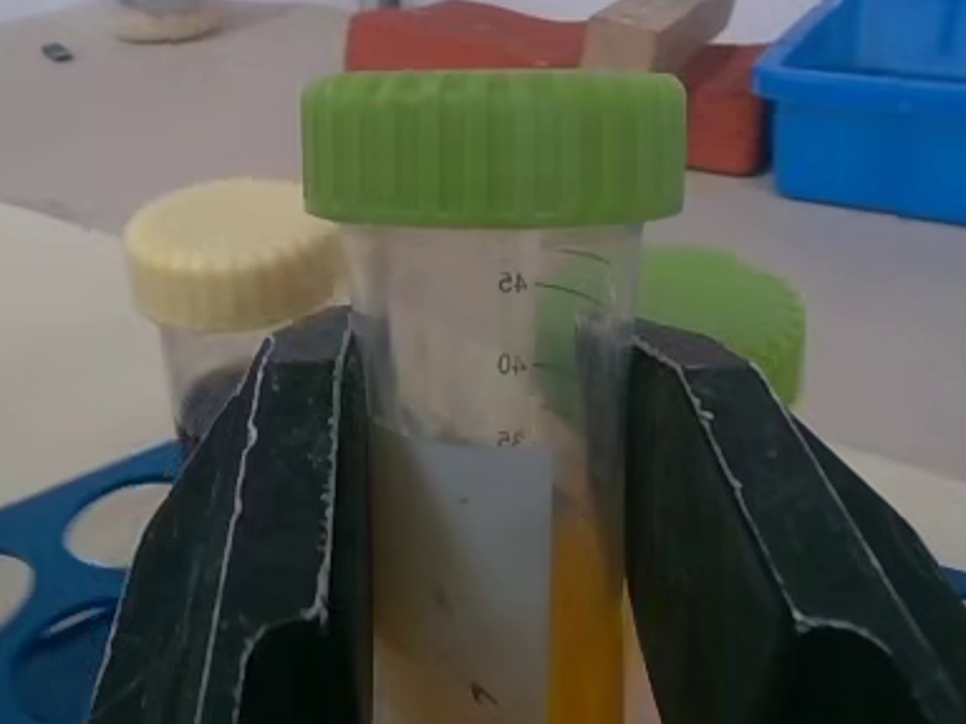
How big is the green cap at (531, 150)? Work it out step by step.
True size ≈ 2.9 cm
Edges: (303, 150), (682, 150)
Apparent size = 682 − 303 = 379 px
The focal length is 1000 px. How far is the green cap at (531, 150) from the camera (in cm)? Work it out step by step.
Depth = focal length × true size / apparent size = 1000 × 2.9 / 379 = 7.7 cm
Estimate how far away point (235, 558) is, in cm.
6.1
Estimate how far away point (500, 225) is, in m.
0.073
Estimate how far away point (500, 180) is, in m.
0.072
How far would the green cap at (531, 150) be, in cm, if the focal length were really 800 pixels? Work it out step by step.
Depth = focal length × true size / apparent size = 800 × 2.9 / 379 = 6.1 cm
